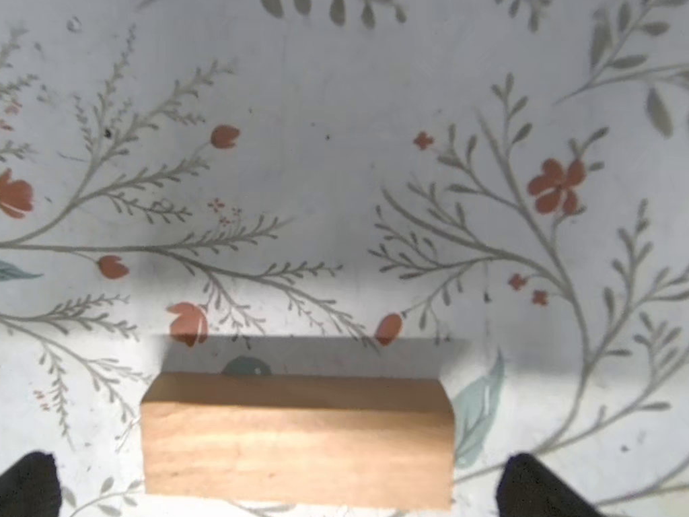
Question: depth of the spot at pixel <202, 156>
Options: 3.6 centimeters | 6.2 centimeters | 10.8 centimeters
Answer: 10.8 centimeters

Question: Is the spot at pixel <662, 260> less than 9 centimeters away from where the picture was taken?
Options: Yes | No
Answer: No

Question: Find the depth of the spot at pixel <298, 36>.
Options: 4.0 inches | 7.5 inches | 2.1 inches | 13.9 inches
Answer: 4.0 inches

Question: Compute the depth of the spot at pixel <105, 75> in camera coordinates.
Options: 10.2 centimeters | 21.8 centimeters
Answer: 10.2 centimeters

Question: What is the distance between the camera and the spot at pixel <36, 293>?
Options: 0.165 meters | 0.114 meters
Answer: 0.114 meters

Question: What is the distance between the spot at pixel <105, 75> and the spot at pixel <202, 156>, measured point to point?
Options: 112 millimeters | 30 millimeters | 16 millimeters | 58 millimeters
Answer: 30 millimeters

